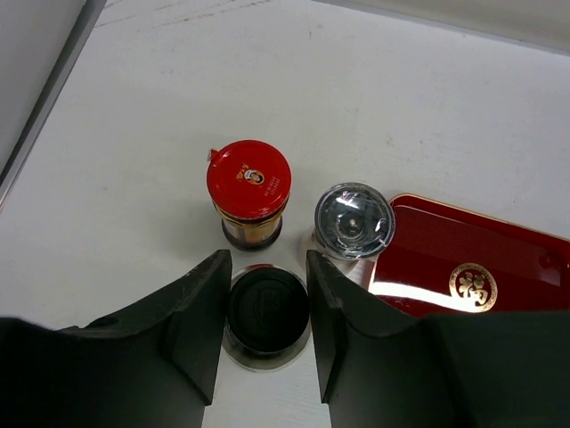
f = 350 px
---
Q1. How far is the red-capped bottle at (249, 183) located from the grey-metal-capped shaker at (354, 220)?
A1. About 0.085 m.

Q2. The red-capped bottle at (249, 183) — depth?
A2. About 0.266 m.

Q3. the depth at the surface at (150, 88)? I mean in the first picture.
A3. About 0.444 m.

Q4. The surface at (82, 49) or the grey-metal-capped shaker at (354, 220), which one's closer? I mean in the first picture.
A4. The grey-metal-capped shaker at (354, 220).

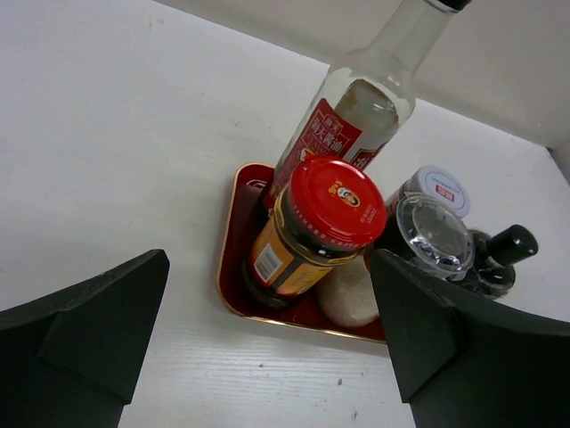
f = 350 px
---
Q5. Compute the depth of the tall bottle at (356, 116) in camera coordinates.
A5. About 0.221 m.

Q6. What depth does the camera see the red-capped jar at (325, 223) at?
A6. About 0.193 m.

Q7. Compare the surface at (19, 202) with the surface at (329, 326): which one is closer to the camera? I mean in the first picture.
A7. The surface at (329, 326).

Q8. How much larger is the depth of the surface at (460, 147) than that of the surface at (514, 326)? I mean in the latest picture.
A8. About 0.526 m.

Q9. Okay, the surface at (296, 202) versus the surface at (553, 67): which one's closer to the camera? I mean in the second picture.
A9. The surface at (296, 202).

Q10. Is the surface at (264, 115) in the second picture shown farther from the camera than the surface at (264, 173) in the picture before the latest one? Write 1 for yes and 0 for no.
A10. 1

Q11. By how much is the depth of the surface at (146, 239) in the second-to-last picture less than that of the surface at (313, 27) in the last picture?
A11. 0.185 m.

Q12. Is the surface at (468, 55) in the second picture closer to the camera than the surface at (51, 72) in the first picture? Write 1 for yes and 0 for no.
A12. 0

